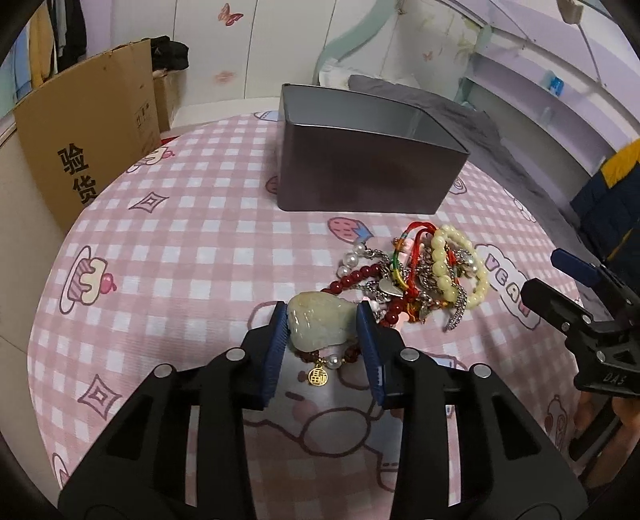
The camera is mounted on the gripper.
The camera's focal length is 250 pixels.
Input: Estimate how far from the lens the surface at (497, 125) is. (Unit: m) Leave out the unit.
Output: 1.250
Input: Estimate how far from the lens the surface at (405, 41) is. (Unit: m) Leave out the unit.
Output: 1.038
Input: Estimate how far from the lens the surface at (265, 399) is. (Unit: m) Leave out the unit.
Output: 0.063
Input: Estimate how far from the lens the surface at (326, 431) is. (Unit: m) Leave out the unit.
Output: 0.091
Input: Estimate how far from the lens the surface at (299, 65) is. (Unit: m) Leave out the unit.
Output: 1.060
